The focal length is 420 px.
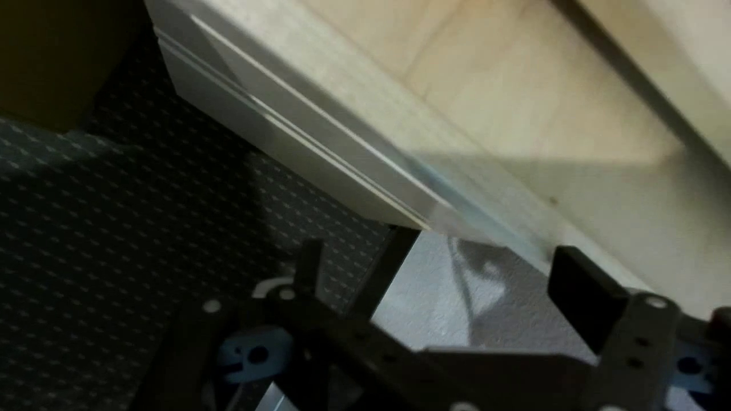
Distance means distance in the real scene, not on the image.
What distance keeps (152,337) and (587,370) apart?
79.8 cm

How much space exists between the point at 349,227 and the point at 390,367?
76.1cm

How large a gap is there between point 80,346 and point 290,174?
0.456 m

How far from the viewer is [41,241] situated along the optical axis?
2.221 ft

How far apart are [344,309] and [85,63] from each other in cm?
59.1

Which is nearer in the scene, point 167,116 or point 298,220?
point 167,116

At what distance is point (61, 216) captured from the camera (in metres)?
0.684

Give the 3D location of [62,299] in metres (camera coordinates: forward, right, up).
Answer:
(0.691, -0.499, -0.153)

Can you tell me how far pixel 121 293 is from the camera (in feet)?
2.356

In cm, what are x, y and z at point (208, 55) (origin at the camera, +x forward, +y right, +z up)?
(37.1, -13.9, 13.4)

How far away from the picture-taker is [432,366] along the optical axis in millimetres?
80

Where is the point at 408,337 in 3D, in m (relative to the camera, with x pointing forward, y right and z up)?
(0.696, 0.071, -0.216)

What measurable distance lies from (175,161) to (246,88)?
391 mm

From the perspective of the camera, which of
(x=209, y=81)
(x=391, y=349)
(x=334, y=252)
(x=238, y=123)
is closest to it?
(x=391, y=349)

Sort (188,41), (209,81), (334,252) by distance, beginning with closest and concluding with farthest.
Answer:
(188,41)
(209,81)
(334,252)

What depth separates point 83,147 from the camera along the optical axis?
687mm

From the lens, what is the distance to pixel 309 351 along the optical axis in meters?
0.097

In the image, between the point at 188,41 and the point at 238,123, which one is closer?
the point at 188,41

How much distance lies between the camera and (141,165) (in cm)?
71.4

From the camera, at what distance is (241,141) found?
760mm

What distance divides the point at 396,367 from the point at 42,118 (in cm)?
61.4

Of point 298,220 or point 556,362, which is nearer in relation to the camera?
point 556,362

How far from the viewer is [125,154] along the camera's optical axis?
70.6cm
